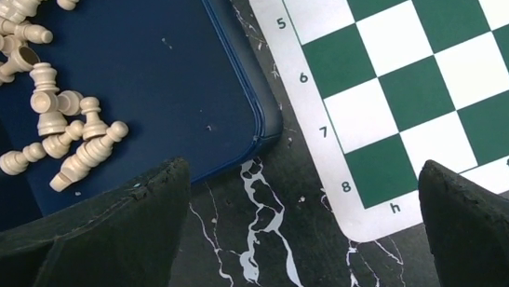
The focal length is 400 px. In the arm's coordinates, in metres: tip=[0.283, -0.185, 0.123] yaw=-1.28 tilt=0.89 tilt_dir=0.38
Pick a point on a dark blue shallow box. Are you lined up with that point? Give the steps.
Dark blue shallow box: at (150, 50)
Spot straight below the gripper: (323, 149)
Offset right in the picture ~ -0.116 m
Offset up in the picture ~ 0.066 m
Picture right, in the arm's axes = (cos(yaw), sin(yaw)) = (cos(-1.28), sin(-1.28)) = (0.287, -0.958)
Picture up, in the arm's axes = (-sin(yaw), cos(yaw)) = (0.958, 0.287)
Move = offset right * picture right + offset up * picture up = -0.116 * (0.287, -0.958) + 0.066 * (0.958, 0.287) = (0.030, 0.130) m
Target = tip + move = (0.283, -0.185) + (0.030, 0.130) = (0.313, -0.055) m
Length of the move = sqrt(0.030**2 + 0.130**2) = 0.133 m
Lined up (within 0.02 m)? 0.133 >= 0.02, so no
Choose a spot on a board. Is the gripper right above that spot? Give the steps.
Board: at (485, 20)
Spot straight below the gripper: (323, 149)
Offset right in the picture ~ 0.099 m
Offset up in the picture ~ 0.079 m
Picture right, in the arm's axes = (cos(yaw), sin(yaw)) = (cos(-1.28), sin(-1.28)) = (0.287, -0.958)
Picture up, in the arm's axes = (-sin(yaw), cos(yaw)) = (0.958, 0.287)
Move = offset right * picture right + offset up * picture up = 0.099 * (0.287, -0.958) + 0.079 * (0.958, 0.287) = (0.104, -0.072) m
Target = tip + move = (0.283, -0.185) + (0.104, -0.072) = (0.387, -0.257) m
Length of the move = sqrt(0.104**2 + (-0.072)**2) = 0.126 m
Lined up (within 0.02 m)? 0.126 >= 0.02, so no
